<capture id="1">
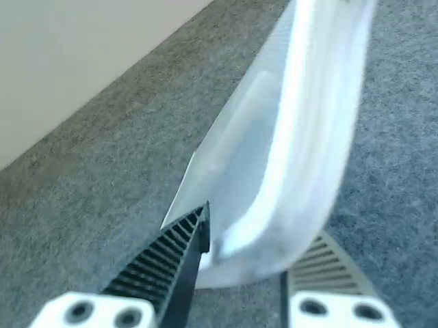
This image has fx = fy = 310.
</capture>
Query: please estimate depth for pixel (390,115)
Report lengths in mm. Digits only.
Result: 268
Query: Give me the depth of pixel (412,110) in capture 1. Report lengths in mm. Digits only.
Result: 263
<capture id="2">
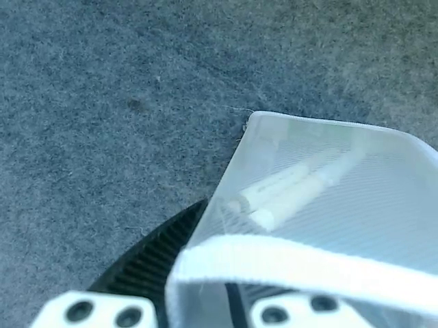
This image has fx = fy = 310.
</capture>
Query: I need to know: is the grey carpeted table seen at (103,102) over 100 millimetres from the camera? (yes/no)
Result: yes
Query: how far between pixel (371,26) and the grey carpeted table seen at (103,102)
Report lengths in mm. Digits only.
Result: 206
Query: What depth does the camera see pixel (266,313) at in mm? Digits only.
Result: 72
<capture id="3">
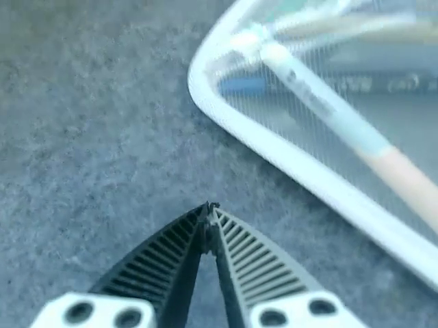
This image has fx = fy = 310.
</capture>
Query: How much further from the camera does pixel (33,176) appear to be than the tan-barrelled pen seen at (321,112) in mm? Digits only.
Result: 41
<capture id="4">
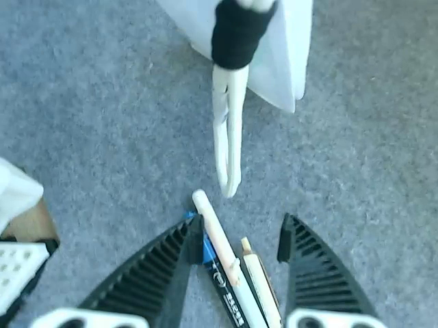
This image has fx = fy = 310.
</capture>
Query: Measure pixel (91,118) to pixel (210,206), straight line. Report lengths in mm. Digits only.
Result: 127
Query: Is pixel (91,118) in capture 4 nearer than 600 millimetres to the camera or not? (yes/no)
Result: yes
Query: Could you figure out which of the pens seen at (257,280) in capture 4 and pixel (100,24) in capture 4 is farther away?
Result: pixel (100,24) in capture 4
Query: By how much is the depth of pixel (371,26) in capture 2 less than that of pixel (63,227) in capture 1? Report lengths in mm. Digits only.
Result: 110
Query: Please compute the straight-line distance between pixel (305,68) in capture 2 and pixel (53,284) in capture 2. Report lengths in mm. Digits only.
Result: 256
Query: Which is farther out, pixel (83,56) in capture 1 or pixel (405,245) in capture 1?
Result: pixel (83,56) in capture 1
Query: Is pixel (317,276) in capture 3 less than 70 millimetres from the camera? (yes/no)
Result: no
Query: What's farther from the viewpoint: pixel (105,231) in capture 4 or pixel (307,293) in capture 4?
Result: pixel (105,231) in capture 4
